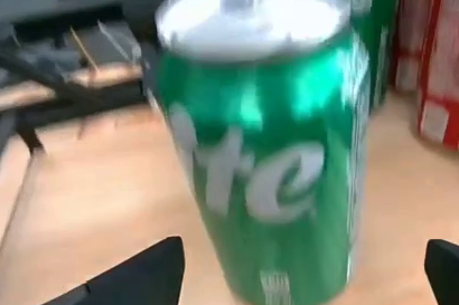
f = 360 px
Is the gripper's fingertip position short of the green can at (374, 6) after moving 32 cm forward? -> No.
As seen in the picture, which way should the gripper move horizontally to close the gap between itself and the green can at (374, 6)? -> right
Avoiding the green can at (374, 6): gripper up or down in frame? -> down
